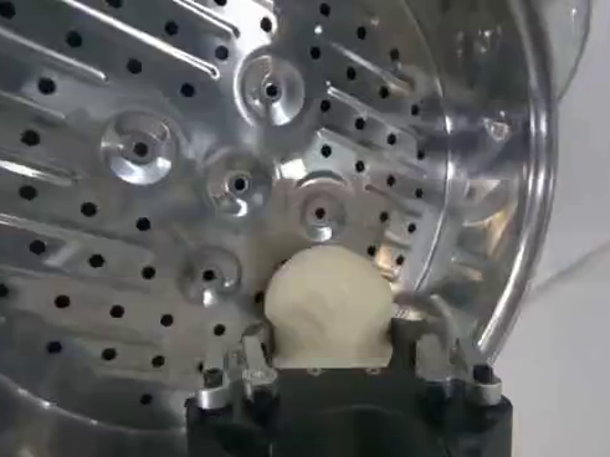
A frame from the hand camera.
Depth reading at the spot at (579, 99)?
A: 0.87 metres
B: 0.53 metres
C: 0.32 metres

B: 0.53 metres

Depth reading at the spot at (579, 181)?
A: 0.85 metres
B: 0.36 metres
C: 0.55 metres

C: 0.55 metres

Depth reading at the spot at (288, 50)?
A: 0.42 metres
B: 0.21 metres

B: 0.21 metres

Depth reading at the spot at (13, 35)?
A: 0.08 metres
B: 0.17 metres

B: 0.17 metres

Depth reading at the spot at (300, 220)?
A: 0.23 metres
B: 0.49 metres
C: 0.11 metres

A: 0.23 metres

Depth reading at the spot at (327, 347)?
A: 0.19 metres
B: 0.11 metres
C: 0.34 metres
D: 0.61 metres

A: 0.19 metres

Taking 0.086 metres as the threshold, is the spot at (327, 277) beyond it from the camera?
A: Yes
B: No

A: Yes

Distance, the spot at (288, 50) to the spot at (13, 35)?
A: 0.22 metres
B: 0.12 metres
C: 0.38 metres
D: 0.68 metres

B: 0.12 metres

